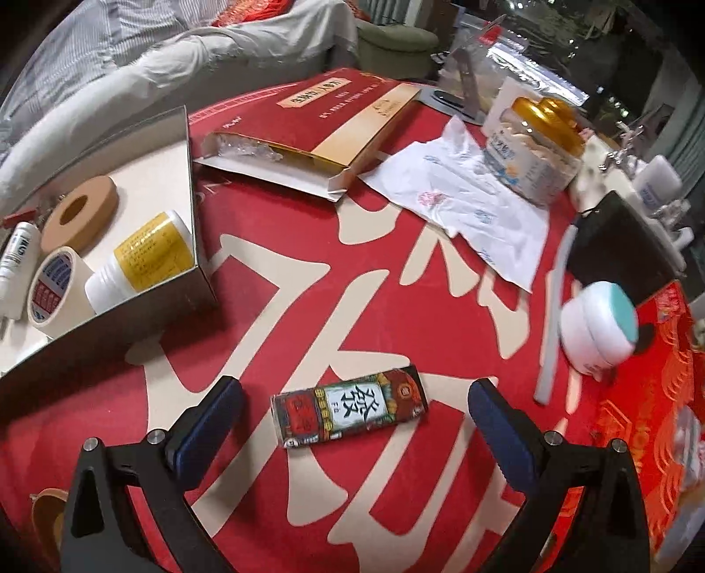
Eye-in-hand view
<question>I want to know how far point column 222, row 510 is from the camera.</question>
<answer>From the lens, point column 222, row 510 is about 8.3 cm away.</answer>
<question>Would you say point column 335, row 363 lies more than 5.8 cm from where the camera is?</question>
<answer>yes</answer>
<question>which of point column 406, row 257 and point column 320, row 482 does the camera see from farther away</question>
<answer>As for point column 406, row 257 and point column 320, row 482, the farther away is point column 406, row 257.</answer>
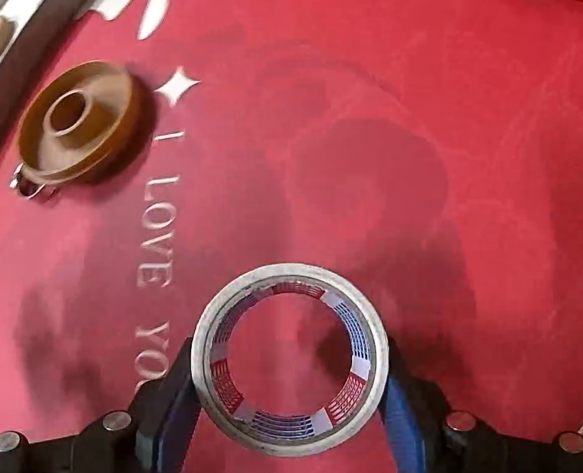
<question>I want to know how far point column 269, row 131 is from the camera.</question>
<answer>From the lens, point column 269, row 131 is about 17.9 cm away.</answer>
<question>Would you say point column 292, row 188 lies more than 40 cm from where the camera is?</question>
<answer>no</answer>
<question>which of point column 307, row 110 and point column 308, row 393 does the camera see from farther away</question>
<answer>As for point column 307, row 110 and point column 308, row 393, the farther away is point column 307, row 110.</answer>
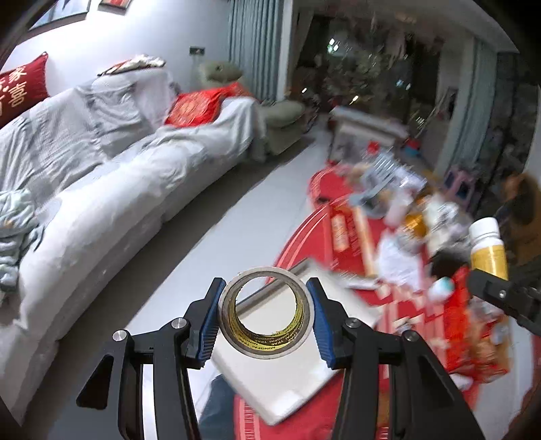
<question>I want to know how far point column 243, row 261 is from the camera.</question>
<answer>From the lens, point column 243, row 261 is about 102.4 cm away.</answer>
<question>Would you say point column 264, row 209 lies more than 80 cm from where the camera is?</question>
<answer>yes</answer>
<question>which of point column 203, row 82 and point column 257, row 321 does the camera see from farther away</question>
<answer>As for point column 203, row 82 and point column 257, row 321, the farther away is point column 203, row 82.</answer>
